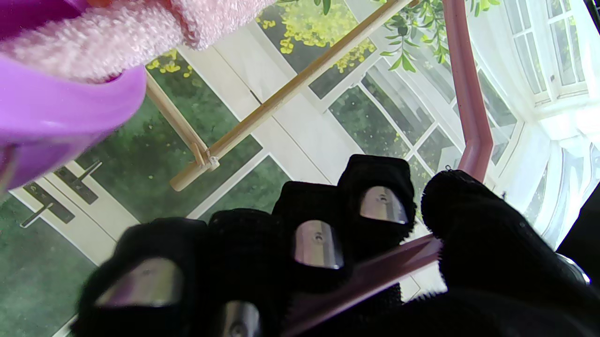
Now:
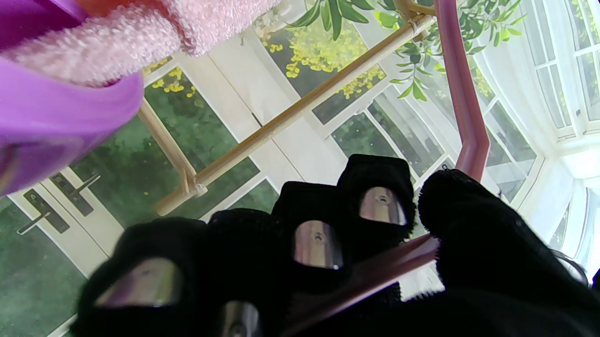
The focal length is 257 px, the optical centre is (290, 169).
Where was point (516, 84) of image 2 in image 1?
[496, 52]
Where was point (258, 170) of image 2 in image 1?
[260, 147]
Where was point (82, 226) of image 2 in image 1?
[88, 215]
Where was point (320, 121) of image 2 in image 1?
[317, 96]
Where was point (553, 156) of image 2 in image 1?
[532, 119]
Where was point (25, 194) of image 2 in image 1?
[25, 187]
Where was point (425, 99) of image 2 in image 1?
[414, 71]
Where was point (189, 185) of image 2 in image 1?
[203, 158]
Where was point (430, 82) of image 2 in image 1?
[417, 53]
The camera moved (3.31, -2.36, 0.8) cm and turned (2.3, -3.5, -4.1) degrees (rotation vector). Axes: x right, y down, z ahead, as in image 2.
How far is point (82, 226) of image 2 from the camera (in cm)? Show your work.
Match in image 1: (88, 215)
Lens distortion: small
With the camera's turn undone = (88, 215) rotated by (-2.3, 3.5, 4.1) degrees = (108, 210)
Parallax in x = 108 − 82 = 26 px
Pixels from centre = 108 − 290 = -182 px
Depth = (focal length × move right − pixels from centre × move ahead) / parallax = (257 × 3.31 − (-182) × 0.8) / 26 = (850.67 − (-145.6)) / 26 = 996.27 / 26 = 38.3 cm
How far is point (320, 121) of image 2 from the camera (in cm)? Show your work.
Match in image 1: (317, 96)
Lens distortion: small
With the camera's turn undone = (317, 96) rotated by (-2.3, 3.5, 4.1) degrees = (337, 109)
Parallax in x = 337 − 320 = 17 px
Pixels from centre = 337 − 290 = 47 px
Depth = (focal length × move right − pixels from centre × move ahead) / parallax = (257 × 3.31 − 47 × 0.8) / 17 = (850.67 − 37.6) / 17 = 813.07 / 17 = 47.8 cm
